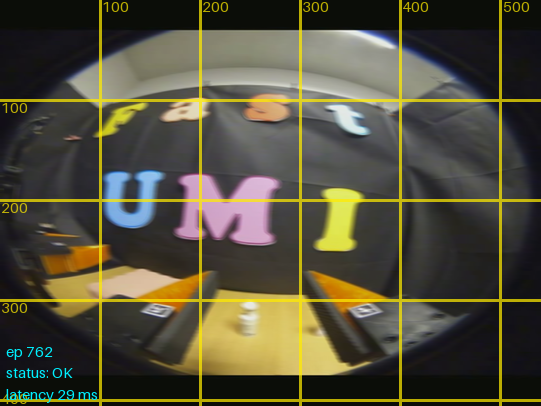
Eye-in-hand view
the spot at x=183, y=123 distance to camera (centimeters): 60
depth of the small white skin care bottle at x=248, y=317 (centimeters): 30
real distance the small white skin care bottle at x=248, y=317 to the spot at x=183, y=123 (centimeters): 83
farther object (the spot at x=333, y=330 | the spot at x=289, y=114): spot at x=289, y=114
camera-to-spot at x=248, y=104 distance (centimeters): 63
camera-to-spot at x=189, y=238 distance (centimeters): 56
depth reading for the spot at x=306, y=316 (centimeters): 46
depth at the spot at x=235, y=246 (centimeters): 57
